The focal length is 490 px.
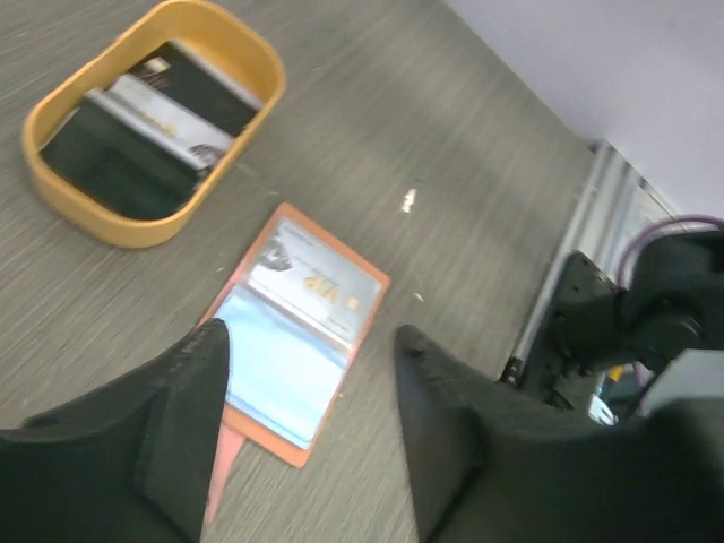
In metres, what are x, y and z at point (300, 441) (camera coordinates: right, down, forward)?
(-0.039, 0.108, 0.305)

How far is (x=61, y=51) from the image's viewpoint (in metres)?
0.32

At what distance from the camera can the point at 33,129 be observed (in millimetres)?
254

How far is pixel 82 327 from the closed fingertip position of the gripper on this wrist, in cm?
18.9

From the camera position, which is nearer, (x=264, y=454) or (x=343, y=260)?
(x=264, y=454)

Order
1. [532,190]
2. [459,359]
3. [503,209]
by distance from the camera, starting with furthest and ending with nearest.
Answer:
[532,190] > [503,209] > [459,359]

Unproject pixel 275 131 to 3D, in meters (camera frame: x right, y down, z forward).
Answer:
(-0.070, -0.113, 0.390)

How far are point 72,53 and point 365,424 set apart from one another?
0.33 m

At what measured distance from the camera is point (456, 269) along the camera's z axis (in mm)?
437

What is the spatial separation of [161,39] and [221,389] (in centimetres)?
31.0

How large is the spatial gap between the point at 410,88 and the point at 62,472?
0.50 meters

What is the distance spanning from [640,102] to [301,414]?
0.55 metres

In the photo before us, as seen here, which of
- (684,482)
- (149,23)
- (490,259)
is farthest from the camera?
(490,259)

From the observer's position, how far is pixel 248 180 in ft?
1.18

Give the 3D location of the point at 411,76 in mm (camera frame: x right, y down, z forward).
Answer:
(49, -199, 504)

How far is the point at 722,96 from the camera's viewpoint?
1.847 feet

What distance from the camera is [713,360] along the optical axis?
58.3 centimetres

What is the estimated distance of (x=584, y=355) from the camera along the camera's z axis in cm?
43.8

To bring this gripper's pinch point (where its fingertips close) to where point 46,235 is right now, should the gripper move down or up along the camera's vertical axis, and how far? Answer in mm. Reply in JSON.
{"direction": "up", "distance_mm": 40}

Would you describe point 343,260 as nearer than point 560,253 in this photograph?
Yes

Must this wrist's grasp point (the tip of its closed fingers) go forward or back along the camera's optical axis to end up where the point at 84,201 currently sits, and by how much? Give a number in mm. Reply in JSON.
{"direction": "forward", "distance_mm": 106}

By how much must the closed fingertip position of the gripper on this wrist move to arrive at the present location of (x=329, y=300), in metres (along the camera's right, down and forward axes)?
(-0.008, 0.002, 0.201)

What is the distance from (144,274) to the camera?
297mm

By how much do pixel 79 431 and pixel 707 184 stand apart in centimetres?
74.7

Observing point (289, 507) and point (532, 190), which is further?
point (532, 190)

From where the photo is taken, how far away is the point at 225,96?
1.181 ft

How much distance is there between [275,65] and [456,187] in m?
0.21
